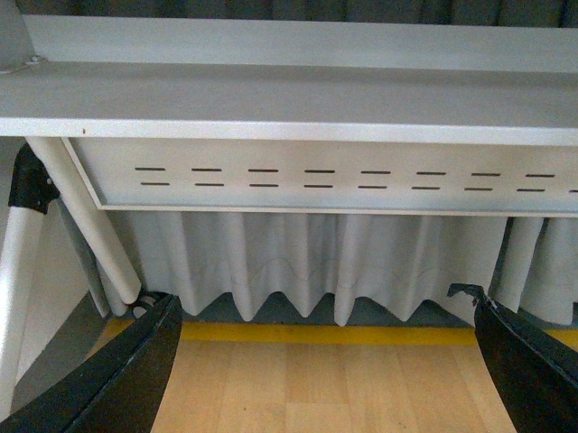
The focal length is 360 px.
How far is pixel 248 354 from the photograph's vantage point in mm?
751

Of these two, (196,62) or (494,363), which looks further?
(196,62)

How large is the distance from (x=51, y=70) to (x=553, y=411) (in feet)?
2.144

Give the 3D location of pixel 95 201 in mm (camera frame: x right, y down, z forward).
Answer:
(-297, -31, 550)

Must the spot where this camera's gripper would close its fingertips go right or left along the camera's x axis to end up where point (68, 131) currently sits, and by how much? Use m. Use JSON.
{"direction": "left", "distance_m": 0.244}

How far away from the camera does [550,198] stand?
0.584 m

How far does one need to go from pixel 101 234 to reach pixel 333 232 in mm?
436

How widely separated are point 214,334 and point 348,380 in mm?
298

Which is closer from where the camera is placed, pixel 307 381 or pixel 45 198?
pixel 45 198

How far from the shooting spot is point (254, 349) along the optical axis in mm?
759

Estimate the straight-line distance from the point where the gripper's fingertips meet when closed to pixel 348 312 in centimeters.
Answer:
73.0

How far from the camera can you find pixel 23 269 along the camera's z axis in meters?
0.522

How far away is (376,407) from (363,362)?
0.302ft

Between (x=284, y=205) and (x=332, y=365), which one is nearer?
(x=284, y=205)

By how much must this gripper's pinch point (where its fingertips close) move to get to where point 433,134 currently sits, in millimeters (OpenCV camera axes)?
(150, -117, 291)

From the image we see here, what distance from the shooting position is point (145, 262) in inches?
30.53

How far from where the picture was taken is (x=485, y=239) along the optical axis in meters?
0.700

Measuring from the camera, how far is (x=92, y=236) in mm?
593

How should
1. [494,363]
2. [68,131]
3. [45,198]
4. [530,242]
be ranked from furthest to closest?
1. [530,242]
2. [45,198]
3. [68,131]
4. [494,363]

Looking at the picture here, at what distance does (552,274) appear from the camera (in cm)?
70.6

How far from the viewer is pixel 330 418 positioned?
655mm

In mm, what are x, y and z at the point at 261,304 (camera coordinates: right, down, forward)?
(-62, 187, 817)

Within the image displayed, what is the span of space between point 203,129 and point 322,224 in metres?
0.415

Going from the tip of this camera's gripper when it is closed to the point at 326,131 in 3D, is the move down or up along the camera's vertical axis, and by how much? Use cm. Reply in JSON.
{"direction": "up", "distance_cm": 11.8}

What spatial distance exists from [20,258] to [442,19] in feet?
2.408

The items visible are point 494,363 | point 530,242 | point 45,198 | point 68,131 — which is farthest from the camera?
point 530,242

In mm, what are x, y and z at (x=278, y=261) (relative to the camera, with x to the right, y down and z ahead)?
(-22, 86, 786)
